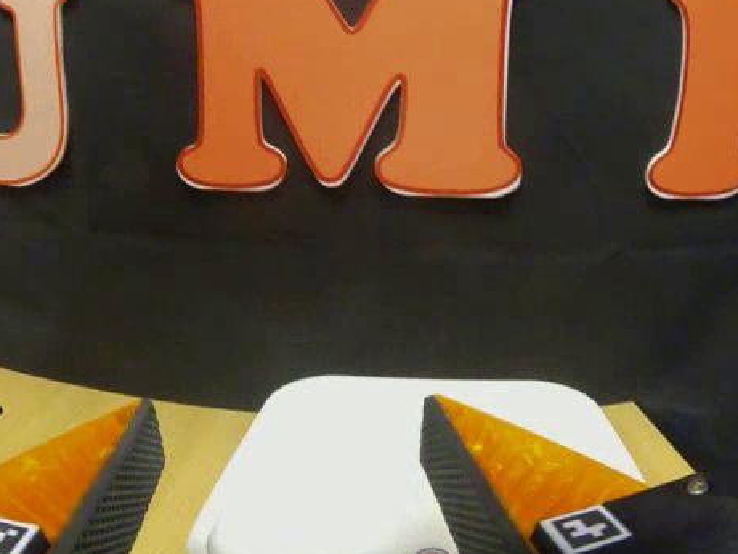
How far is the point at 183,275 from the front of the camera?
1.875 feet

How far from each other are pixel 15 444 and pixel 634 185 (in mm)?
842

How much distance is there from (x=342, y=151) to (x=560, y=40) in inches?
9.82

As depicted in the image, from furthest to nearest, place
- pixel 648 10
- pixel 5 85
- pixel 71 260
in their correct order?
pixel 71 260 > pixel 5 85 > pixel 648 10

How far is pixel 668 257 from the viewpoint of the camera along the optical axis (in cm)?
54.4

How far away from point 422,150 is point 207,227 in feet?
0.813

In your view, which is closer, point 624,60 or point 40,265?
point 624,60

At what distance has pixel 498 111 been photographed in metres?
0.450

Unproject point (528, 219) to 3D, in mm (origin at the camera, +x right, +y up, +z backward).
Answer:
(169, 63, -518)

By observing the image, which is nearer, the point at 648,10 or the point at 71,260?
the point at 648,10

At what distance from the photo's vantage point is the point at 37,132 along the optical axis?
0.476 m

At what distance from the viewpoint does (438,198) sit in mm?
504

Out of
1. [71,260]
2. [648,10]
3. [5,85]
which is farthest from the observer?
[71,260]

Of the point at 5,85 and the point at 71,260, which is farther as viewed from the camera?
the point at 71,260

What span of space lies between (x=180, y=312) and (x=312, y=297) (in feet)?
0.558

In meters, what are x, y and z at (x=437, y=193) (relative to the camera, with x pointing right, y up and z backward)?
(0.069, 0.092, -0.499)

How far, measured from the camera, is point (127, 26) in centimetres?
41.3

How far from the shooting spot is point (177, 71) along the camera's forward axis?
43.9 centimetres

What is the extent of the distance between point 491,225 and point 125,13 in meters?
0.454

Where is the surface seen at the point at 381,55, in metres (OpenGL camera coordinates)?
(0.017, 0.224, -0.423)

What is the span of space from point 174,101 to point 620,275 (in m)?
0.544

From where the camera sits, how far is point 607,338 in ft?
1.999

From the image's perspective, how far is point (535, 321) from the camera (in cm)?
59.2
